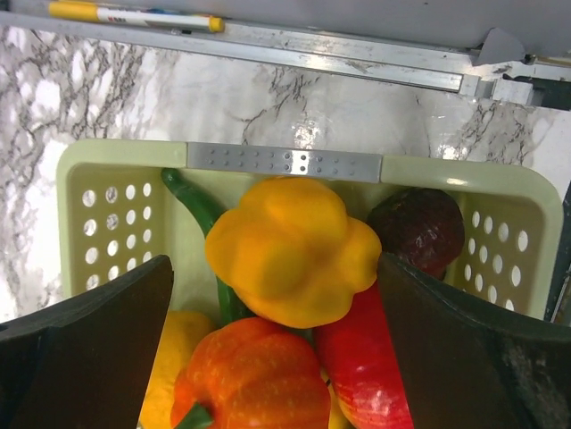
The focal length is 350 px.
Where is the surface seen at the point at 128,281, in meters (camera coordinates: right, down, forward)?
(-0.051, 0.021, 0.111)

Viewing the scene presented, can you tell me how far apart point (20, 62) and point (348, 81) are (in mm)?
228

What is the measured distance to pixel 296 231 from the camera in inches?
5.56

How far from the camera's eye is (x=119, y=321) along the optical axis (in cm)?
10.1

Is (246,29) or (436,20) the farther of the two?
(246,29)

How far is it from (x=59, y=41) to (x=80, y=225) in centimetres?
15.0

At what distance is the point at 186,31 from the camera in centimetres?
26.0

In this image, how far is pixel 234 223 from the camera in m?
0.156

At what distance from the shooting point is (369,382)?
0.149 m

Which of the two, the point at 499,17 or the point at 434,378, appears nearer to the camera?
the point at 434,378

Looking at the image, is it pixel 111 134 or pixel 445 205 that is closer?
pixel 445 205

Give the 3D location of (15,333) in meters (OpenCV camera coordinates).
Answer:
(-0.055, 0.024, 0.070)

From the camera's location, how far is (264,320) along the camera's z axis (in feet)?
0.569

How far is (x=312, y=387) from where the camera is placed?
0.486 feet

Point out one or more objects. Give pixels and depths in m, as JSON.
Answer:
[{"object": "dark purple onion", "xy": [419, 228], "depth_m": 0.168}, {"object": "orange pepper", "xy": [254, 376], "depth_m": 0.145}, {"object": "yellow marker", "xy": [135, 14], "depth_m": 0.259}, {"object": "yellow pepper", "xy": [290, 246], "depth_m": 0.138}]

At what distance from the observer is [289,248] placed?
0.138 metres

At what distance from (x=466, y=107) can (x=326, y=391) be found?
16.8cm

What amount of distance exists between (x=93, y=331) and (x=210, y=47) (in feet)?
0.638
